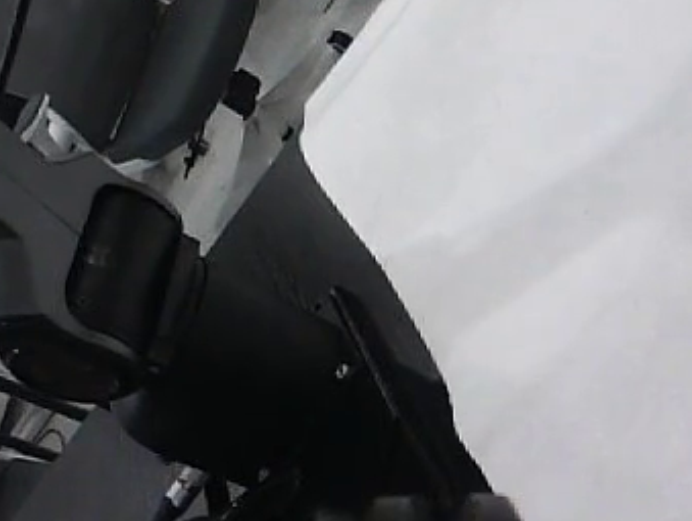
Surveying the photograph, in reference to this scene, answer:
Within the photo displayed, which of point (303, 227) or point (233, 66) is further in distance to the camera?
point (233, 66)

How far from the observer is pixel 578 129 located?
460 mm

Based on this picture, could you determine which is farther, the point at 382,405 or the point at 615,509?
the point at 382,405

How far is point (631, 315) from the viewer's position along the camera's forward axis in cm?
37.9

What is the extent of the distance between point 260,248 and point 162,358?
0.231 m

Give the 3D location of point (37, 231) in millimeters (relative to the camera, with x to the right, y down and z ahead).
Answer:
(-131, -12, 444)

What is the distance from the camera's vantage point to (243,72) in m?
2.687

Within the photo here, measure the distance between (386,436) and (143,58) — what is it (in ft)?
8.108

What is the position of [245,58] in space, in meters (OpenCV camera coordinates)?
(-0.323, -0.660, 3.359)

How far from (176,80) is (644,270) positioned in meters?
2.252

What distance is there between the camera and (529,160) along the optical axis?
0.480 m

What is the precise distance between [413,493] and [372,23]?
388 millimetres

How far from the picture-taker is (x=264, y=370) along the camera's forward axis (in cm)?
49.1

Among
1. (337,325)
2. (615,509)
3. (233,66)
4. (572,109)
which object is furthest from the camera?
(233,66)

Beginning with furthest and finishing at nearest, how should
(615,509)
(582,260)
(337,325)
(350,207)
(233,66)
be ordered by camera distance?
(233,66), (350,207), (337,325), (582,260), (615,509)

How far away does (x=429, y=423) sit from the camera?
17.70 inches

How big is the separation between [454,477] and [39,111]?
7.549ft

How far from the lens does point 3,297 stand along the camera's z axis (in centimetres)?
43.3

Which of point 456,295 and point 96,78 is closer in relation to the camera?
point 456,295

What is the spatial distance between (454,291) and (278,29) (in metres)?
2.886

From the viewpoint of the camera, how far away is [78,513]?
732mm

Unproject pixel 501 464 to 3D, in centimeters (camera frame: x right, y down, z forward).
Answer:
(6.3, 8.3, 40.0)

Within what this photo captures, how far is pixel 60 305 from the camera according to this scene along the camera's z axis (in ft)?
1.438
